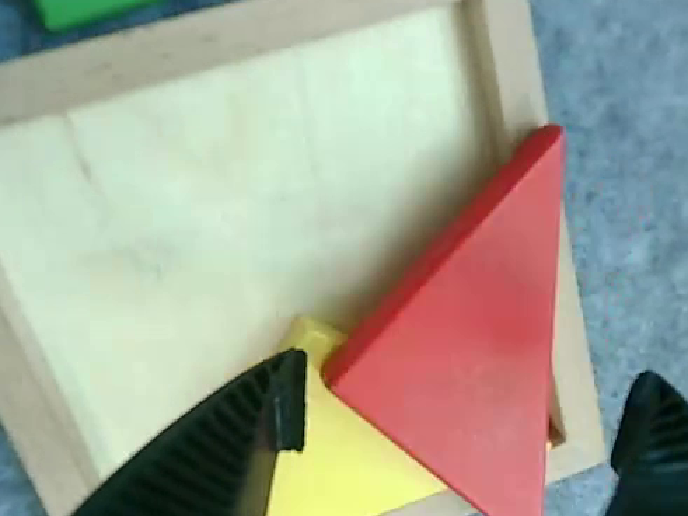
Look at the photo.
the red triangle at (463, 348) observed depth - 13 cm.
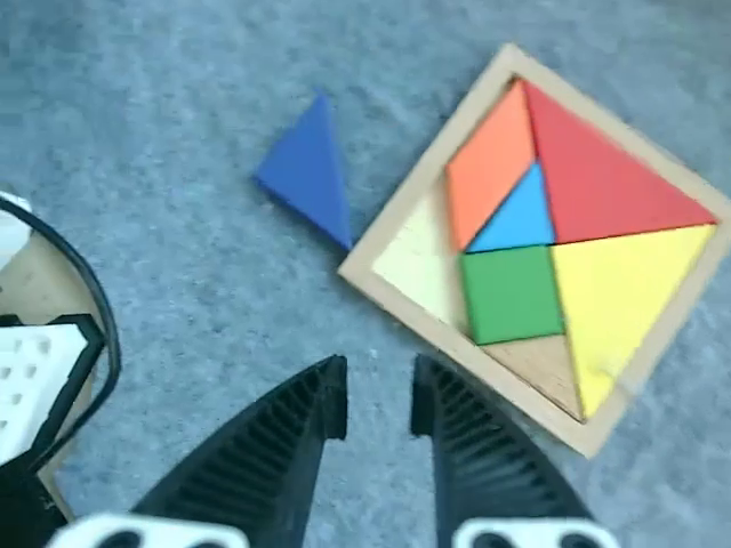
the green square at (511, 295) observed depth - 20 cm.
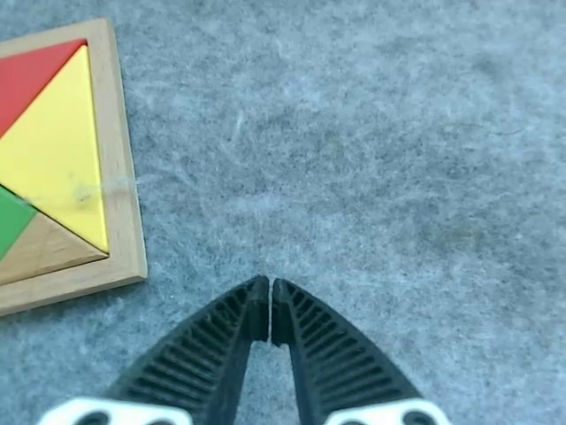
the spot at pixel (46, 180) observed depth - 16 cm.
